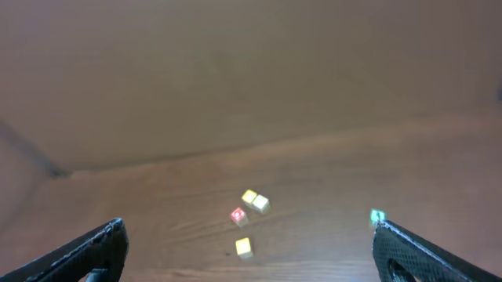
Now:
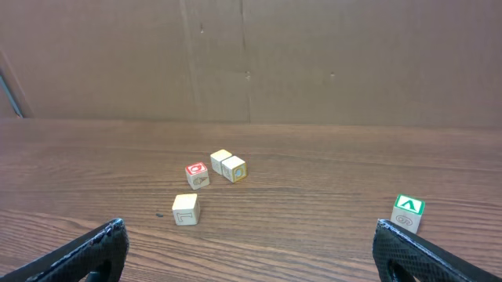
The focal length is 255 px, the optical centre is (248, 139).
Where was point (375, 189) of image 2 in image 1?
[357, 199]
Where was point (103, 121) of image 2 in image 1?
[135, 168]
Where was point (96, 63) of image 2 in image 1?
[113, 128]
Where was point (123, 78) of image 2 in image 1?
[141, 134]
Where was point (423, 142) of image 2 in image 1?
[387, 142]
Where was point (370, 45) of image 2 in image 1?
[337, 79]
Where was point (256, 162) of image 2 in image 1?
[272, 191]
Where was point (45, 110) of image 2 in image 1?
[77, 166]
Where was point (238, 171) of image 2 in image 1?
[265, 206]
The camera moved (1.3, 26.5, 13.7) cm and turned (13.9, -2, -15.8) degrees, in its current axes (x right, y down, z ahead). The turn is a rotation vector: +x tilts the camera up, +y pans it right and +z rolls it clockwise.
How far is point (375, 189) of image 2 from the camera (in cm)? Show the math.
In image 1: (357, 199)
Lens distortion: small
Corrected for the turn = (357, 199) rotated by (-13.9, 2, 15.8) degrees = (348, 304)
Disparity in y = 304 - 189 = 115 px
Pixels from centre = 304 - 139 = 165 px
Depth = (focal length · move down - pixels from centre · move ahead) / disparity = (255 · 26.5 - 165 · 13.7) / 115 = (6757.5 - 2260.5) / 115 = 4497 / 115 = 39.1 cm
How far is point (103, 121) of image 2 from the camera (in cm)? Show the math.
In image 1: (135, 168)
Lens distortion: small
Corrected for the turn = (135, 168) rotated by (-13.9, 2, 15.8) degrees = (128, 199)
Disparity in y = 199 - 121 = 78 px
Pixels from centre = 199 - 139 = 60 px
Depth = (focal length · move down - pixels from centre · move ahead) / disparity = (255 · 26.5 - 60 · 13.7) / 78 = (6757.5 - 822) / 78 = 5935.5 / 78 = 76.1 cm
